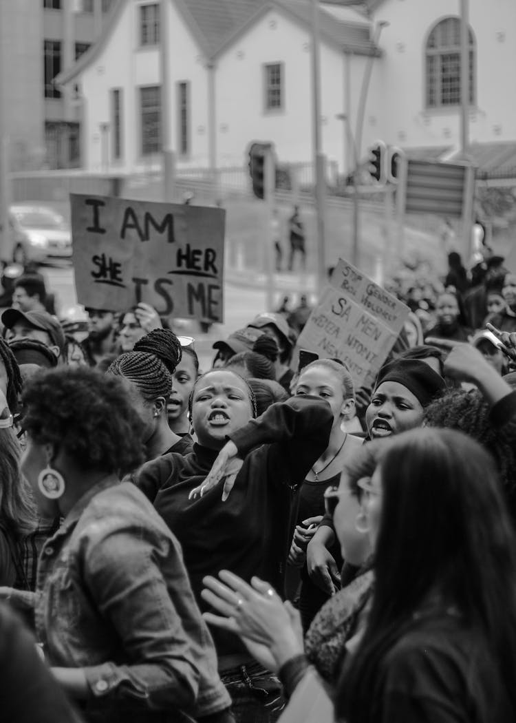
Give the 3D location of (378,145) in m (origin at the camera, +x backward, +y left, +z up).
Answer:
(-28.02, -2.43, 4.36)

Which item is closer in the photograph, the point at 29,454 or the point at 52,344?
the point at 29,454

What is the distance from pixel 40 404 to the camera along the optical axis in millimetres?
3367

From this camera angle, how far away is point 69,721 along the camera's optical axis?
7.60 ft

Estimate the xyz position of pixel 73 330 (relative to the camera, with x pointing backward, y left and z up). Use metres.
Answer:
(-10.42, 1.39, 0.23)

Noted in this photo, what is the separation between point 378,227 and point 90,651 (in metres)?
40.8

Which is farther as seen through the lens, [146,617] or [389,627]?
[146,617]

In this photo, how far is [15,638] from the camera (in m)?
2.26

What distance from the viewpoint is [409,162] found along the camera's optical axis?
77.4ft

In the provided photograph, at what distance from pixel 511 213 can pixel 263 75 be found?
1516 cm

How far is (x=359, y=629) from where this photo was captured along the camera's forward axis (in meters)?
2.99

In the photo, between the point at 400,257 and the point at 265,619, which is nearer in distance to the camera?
the point at 265,619

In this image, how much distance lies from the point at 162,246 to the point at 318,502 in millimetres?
4061

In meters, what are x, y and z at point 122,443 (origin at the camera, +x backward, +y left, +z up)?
(-3.37, 0.33, -0.20)

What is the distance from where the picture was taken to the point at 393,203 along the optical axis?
44.6m

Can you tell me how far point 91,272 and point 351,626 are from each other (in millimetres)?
6642

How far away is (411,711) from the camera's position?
253cm

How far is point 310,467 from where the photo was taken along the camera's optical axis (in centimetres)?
472

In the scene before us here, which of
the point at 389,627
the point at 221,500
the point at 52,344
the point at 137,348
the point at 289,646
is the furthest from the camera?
the point at 52,344

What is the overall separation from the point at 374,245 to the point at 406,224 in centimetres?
218

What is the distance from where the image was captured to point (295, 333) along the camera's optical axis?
1104cm

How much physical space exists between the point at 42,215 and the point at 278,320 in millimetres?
32665

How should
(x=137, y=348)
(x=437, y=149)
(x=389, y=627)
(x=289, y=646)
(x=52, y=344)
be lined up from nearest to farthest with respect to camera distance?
(x=389, y=627) < (x=289, y=646) < (x=137, y=348) < (x=52, y=344) < (x=437, y=149)
